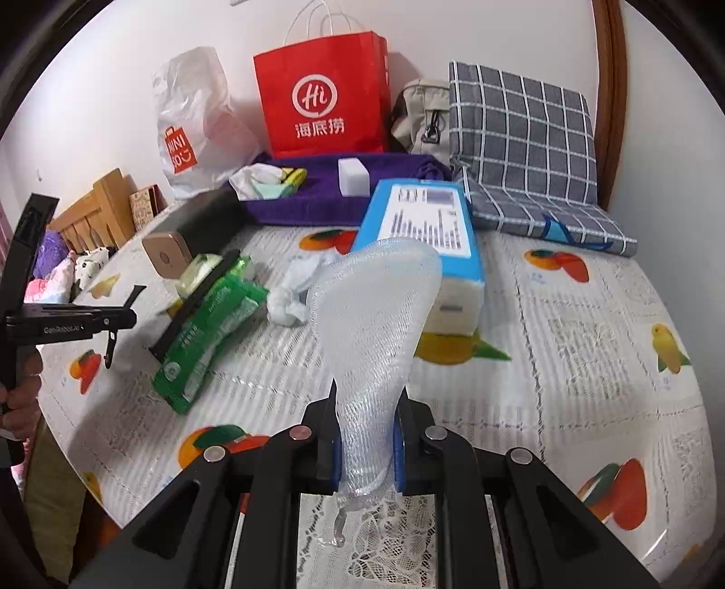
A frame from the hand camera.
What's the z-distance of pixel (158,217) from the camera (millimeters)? 466 millimeters
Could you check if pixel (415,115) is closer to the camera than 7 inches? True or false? false
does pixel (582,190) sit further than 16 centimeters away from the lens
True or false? true
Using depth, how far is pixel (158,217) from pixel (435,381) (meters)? 0.638 meters
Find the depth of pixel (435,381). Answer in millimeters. 173 millimeters
